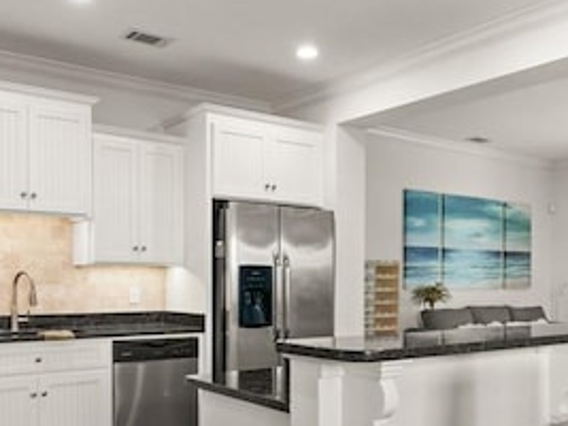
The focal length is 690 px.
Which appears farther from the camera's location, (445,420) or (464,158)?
(464,158)

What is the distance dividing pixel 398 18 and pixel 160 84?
212 cm

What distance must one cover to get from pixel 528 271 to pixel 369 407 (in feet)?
24.2

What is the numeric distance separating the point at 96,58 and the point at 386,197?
129 inches

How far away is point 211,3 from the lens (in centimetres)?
401

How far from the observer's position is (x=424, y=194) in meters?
7.39

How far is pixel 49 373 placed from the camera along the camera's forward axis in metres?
4.17

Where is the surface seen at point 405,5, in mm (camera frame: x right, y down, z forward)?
(679, -1139, 3986)

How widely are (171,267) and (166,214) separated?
45cm

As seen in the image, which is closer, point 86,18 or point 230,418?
point 230,418

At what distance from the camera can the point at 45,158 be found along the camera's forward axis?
14.9 ft

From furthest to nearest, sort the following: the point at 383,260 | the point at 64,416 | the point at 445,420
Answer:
the point at 383,260 → the point at 64,416 → the point at 445,420

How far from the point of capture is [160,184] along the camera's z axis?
5.12 meters

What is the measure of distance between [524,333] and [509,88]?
266 centimetres

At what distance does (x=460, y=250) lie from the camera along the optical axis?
7704mm

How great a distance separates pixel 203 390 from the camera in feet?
7.74

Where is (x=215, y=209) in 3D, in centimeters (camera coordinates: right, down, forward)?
(-48, -1, 499)

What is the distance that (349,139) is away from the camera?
18.3ft

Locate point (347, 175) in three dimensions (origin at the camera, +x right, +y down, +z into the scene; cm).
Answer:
(51, -28, 557)

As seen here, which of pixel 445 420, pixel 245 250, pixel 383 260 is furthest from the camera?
pixel 383 260

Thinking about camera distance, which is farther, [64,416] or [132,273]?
[132,273]

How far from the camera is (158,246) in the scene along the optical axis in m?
5.07

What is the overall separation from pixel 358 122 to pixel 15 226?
8.62 ft
